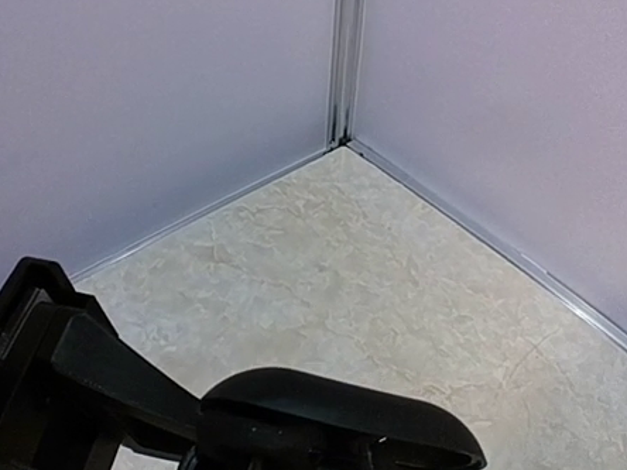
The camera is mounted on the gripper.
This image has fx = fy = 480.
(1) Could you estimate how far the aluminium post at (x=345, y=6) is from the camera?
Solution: 646 millimetres.
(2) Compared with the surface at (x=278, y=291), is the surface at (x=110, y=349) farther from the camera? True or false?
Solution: False.
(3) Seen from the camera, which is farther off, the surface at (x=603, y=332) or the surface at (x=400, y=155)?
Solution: The surface at (x=400, y=155).
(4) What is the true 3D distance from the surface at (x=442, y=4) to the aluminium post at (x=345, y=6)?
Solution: 162 millimetres.
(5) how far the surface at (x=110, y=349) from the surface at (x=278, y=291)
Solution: 446 millimetres.
